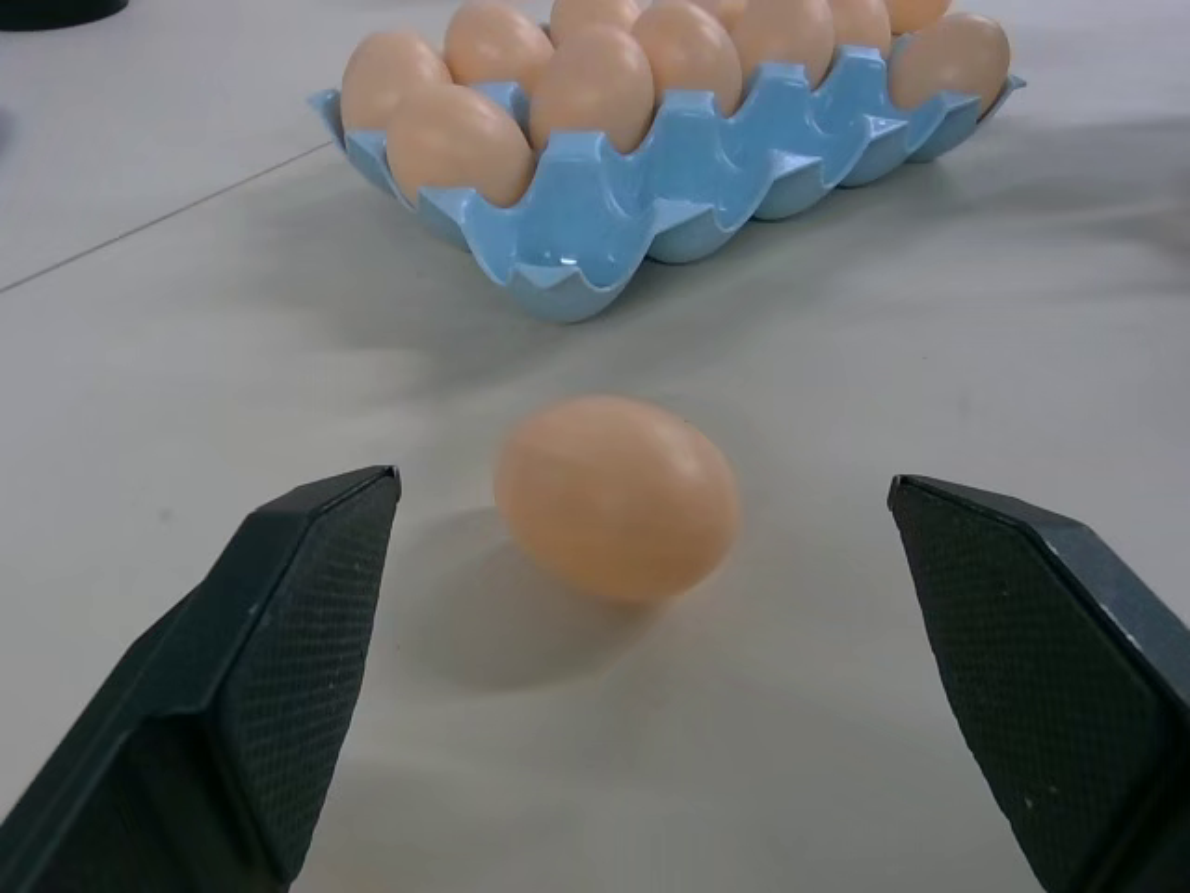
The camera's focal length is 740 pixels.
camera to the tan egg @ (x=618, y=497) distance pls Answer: 12.7 centimetres.
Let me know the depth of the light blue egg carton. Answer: 20.4 centimetres.
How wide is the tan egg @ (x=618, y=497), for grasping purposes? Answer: 4.6 centimetres.
